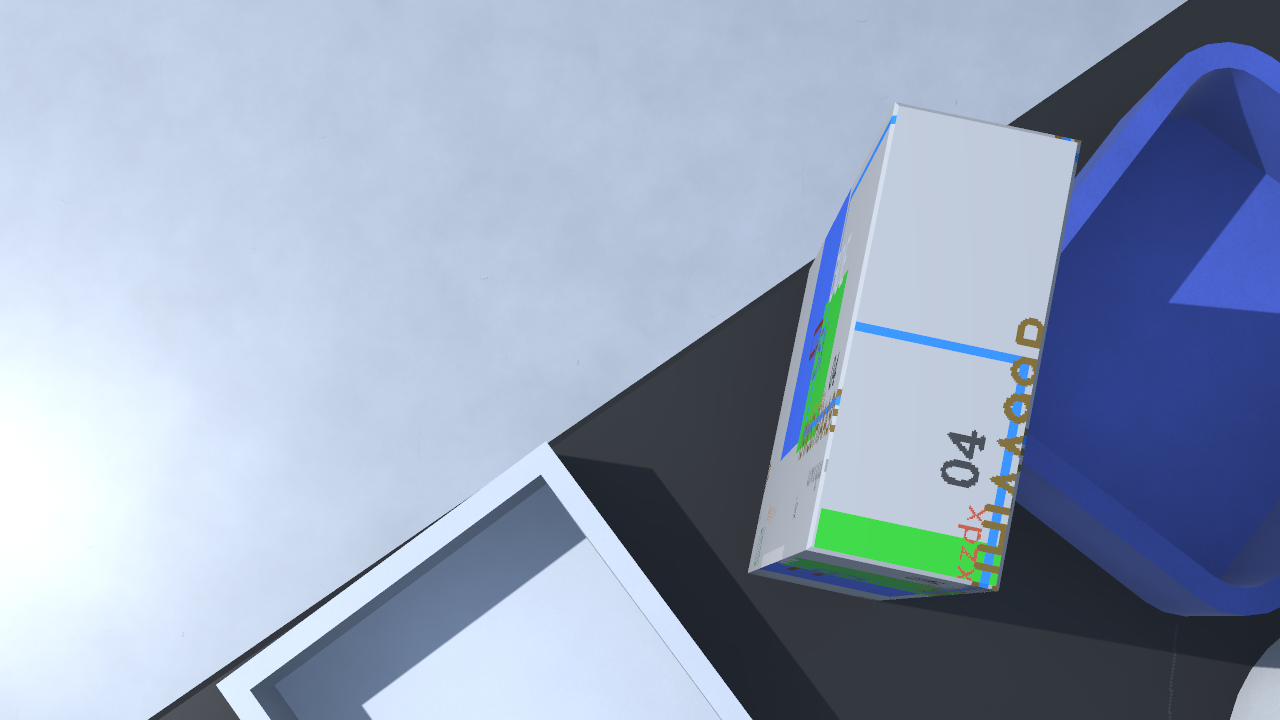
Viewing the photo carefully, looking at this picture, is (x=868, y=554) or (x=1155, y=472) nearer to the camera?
(x=868, y=554)

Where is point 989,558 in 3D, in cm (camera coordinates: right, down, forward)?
(6.5, 3.7, 34.5)

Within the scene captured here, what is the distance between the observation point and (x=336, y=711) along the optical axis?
1.670 ft

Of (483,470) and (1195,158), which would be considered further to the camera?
(483,470)

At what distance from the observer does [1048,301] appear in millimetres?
352

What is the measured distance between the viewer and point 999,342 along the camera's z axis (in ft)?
1.150

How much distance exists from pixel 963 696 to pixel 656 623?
95mm

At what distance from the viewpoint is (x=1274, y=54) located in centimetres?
54.0

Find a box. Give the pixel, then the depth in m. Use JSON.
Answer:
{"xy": [918, 363], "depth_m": 0.350}

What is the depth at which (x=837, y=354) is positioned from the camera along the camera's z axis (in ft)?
1.207

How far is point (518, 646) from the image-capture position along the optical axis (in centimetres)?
51.2

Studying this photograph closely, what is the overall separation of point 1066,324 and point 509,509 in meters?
0.166

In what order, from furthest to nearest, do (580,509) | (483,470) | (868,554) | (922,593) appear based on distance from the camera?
1. (483,470)
2. (580,509)
3. (922,593)
4. (868,554)

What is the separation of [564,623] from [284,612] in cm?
67.4

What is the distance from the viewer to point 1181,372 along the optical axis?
20.61 inches

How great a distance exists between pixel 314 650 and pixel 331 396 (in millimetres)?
683

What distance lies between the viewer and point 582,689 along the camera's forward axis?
1.674ft

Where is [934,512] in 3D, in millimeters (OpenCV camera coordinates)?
(55, 29, 346)
